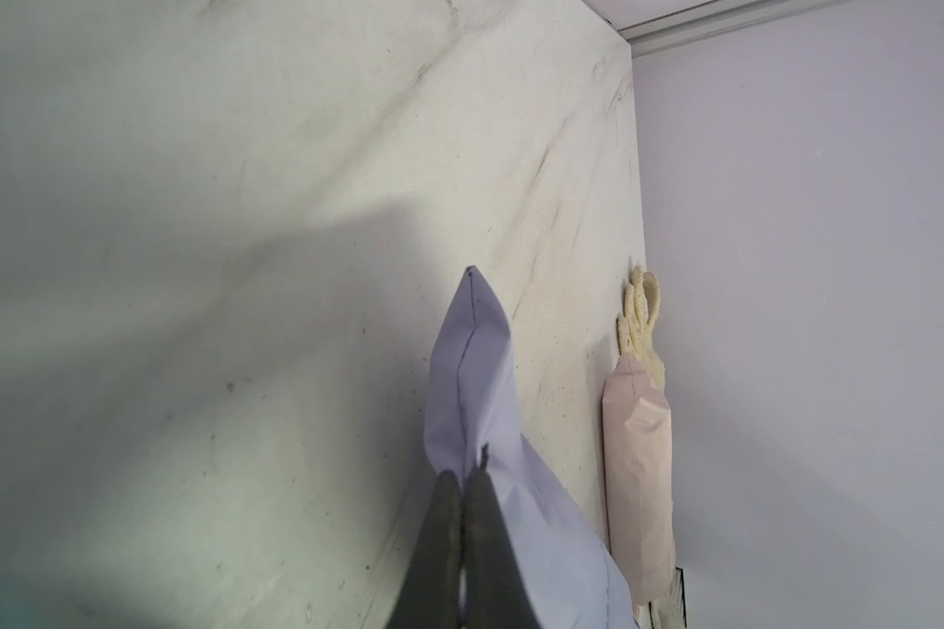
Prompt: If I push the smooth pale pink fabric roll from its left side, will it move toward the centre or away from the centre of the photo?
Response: Away from the centre.

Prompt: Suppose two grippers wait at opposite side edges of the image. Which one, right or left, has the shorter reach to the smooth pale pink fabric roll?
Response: Right.

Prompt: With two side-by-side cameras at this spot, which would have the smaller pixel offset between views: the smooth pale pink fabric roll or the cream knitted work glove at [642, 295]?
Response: The cream knitted work glove.

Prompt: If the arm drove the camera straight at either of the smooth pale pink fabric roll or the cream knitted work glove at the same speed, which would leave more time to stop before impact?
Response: The cream knitted work glove.

